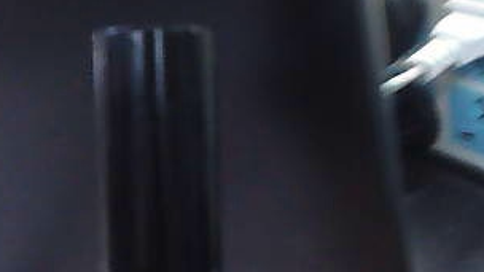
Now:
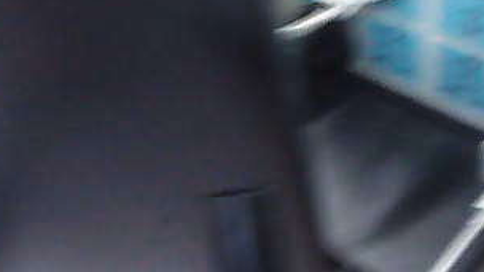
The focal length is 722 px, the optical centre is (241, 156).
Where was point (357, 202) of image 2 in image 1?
out of view
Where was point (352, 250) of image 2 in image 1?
out of view
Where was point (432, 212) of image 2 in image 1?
out of view
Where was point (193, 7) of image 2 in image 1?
out of view
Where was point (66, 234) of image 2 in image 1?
out of view
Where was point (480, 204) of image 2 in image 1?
out of view
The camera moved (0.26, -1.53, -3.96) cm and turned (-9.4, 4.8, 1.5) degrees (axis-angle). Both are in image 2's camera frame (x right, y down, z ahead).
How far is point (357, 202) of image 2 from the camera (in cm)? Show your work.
Same point in image 1: out of view, so can't triangulate
Depth: about 33.0 cm
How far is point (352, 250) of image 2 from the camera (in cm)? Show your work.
Same point in image 1: out of view, so can't triangulate
Depth: about 31.2 cm
